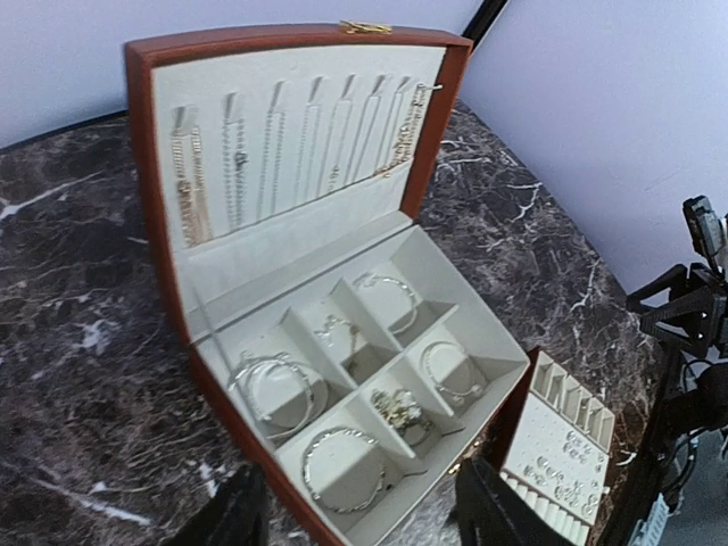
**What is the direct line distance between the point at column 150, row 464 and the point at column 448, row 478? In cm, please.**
about 24.0 centimetres

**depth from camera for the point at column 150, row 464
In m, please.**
about 0.223 metres

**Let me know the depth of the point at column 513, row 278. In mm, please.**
about 469 millimetres

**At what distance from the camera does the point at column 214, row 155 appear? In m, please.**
about 0.177 metres

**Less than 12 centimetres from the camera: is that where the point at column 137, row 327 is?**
no

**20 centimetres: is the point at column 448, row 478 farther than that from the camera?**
yes

